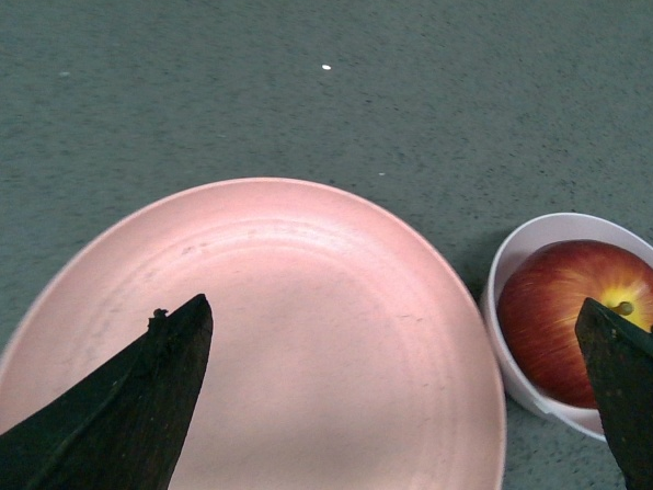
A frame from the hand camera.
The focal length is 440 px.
Q1. Which sideways direction, as seen in the image, moves the gripper away from the apple?
[A] left [B] right
A1. A

Q2. In relation to the bowl located at (x=546, y=229), is the plate located at (x=352, y=377) right or left in the image?
[A] left [B] right
A2. A

Q3. In the wrist camera image, which vertical direction is the bowl located at (x=546, y=229) from the plate located at (x=352, y=377)? Select down or up.
[A] down [B] up
A3. B

Q4. Toward the plate located at (x=352, y=377), does the apple need to move up or down in the image?
[A] up [B] down
A4. B

